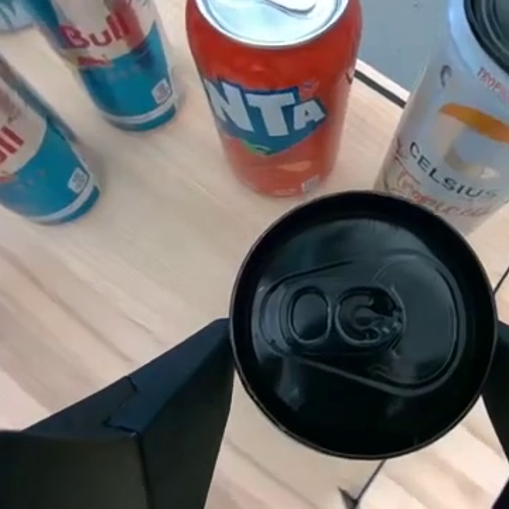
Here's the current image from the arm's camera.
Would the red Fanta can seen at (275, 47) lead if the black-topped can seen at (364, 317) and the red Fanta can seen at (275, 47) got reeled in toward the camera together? No.
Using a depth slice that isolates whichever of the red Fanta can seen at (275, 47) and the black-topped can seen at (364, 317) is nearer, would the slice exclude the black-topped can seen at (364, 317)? No.
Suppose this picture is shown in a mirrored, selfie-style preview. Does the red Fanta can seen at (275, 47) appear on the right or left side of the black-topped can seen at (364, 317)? Right.
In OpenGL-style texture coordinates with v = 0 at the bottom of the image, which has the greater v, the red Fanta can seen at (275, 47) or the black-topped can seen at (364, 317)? The red Fanta can.
